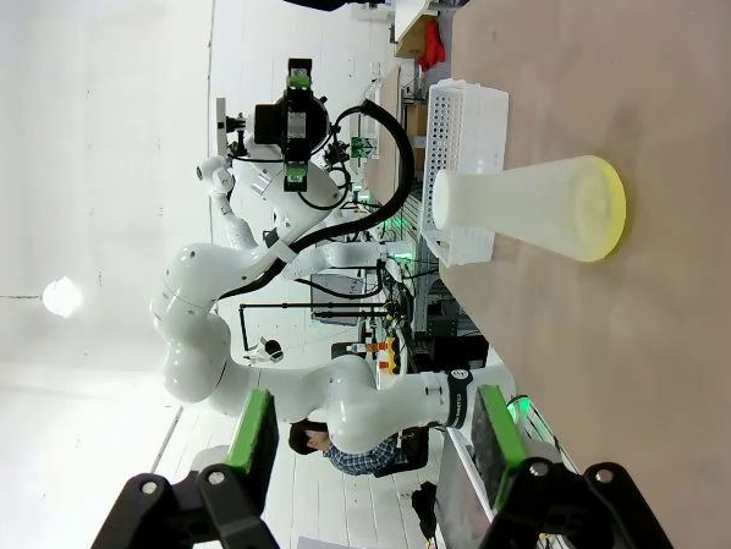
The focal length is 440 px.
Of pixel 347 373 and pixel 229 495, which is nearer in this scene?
pixel 229 495

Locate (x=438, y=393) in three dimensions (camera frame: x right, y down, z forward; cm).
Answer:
(14.5, 23.5, 84.8)

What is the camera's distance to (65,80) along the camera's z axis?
353.9cm

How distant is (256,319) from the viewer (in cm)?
427.0

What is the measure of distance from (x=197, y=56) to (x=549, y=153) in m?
4.250

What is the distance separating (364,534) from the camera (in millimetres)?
2594

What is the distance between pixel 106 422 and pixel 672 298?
4154 mm

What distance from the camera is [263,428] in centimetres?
11.7

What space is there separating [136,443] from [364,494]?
1943mm

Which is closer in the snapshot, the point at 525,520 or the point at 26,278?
the point at 525,520

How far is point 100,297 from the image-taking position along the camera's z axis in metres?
4.213

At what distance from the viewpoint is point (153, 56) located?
367.0cm

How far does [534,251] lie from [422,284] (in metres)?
1.377

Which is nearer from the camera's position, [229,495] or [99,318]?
[229,495]

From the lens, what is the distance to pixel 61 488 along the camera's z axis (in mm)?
2537

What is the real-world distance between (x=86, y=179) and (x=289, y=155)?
14.725 ft

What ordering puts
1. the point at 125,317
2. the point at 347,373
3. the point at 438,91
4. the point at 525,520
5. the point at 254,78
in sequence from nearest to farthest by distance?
the point at 525,520 → the point at 438,91 → the point at 347,373 → the point at 254,78 → the point at 125,317

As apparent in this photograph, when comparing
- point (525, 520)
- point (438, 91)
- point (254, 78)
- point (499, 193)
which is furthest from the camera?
point (254, 78)

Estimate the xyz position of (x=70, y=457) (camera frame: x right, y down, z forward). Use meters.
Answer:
(-2.442, 1.506, 2.845)

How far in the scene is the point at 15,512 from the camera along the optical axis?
7.103 feet

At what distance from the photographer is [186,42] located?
3688 mm

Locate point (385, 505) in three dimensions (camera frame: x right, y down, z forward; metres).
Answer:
(0.146, 1.637, 2.838)

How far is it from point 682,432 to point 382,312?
2.216m
